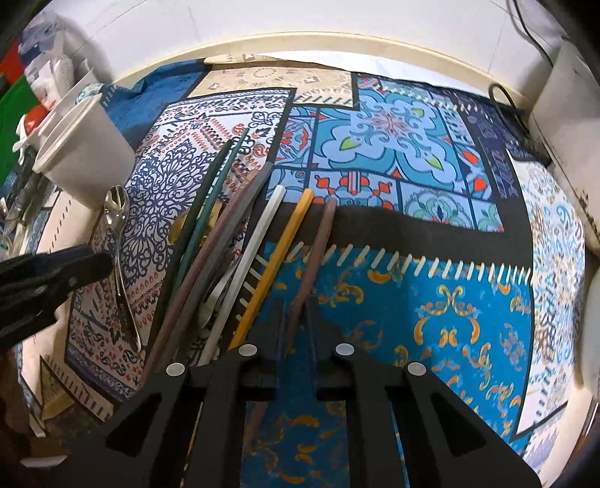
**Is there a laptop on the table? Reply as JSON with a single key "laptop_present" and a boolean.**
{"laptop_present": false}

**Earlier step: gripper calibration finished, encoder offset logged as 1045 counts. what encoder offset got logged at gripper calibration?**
The logged encoder offset was 1045 counts.

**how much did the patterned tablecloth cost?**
I can't tell what the tablecloth cost from a photo.

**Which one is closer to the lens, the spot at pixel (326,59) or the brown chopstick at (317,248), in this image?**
That would be the brown chopstick at (317,248).

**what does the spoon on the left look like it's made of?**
It looks like shiny metal, probably stainless steel.

